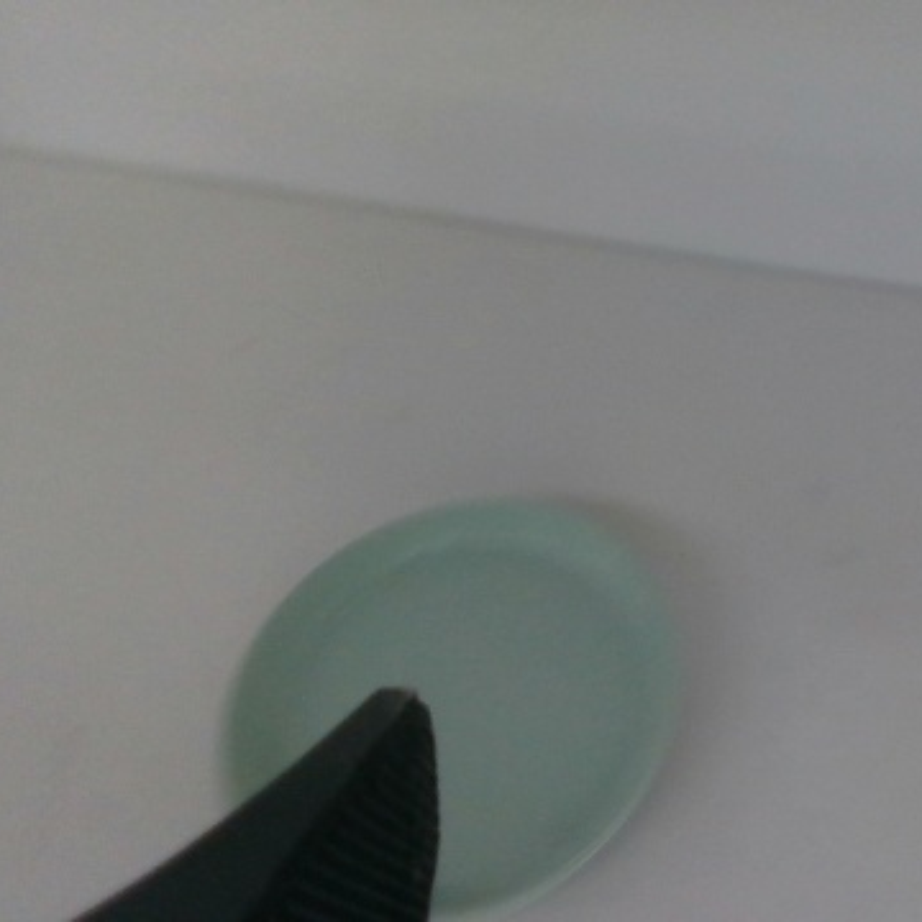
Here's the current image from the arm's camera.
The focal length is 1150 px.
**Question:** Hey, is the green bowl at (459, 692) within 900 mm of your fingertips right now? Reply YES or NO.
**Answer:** YES

